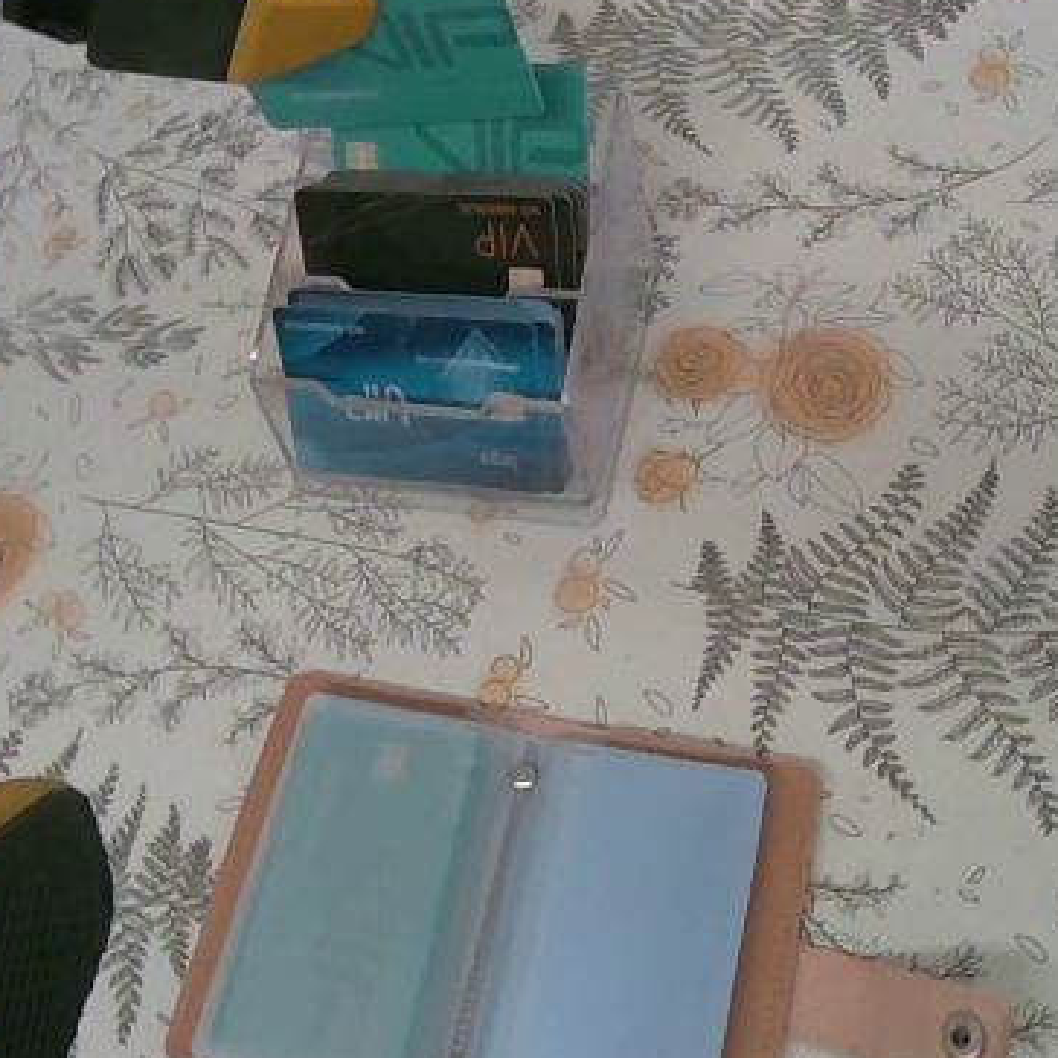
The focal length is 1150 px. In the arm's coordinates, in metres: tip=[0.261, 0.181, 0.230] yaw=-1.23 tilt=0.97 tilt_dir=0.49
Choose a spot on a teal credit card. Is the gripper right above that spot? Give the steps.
Teal credit card: pixel (440, 56)
Spot straight below the gripper: (861, 966)
Offset right in the picture ≈ -0.088 m
Offset up in the picture ≈ 0.227 m
Picture right, in the arm's axes = (cos(yaw), sin(yaw)) = (cos(-1.23), sin(-1.23)) = (0.334, -0.942)
Picture up, in the arm's axes = (-sin(yaw), cos(yaw)) = (0.942, 0.334)
Move = offset right × picture right + offset up × picture up = -0.088 × (0.334, -0.942) + 0.227 × (0.942, 0.334) = (0.184, 0.159) m
Target = tip + move = (0.261, 0.181) + (0.184, 0.159) = (0.445, 0.340) m
Length of the move = √(0.184² + 0.159²) = 0.243 m
Lined up (within 0.02 m)? 0.243 ≥ 0.02, so no
